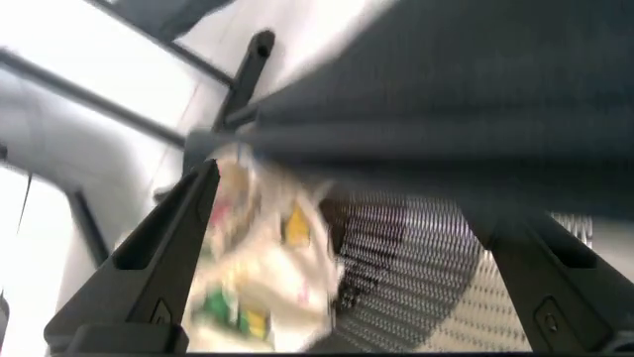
Q1. How do the surface at (374, 243) and the surface at (493, 306) compare, which is closer to the camera?
A1. surface at (493, 306)

Q2. What's the depth to the surface at (173, 149)? Give it in centimeters. Leave out the unit.
A2. 54.1

Q3. For this photo, is the surface at (407, 317) or the surface at (254, 86) closer to the camera?
A3. surface at (407, 317)

Q4. Could you check which is nearer to the camera, the surface at (142, 148) or the surface at (252, 92)?
A4. surface at (142, 148)

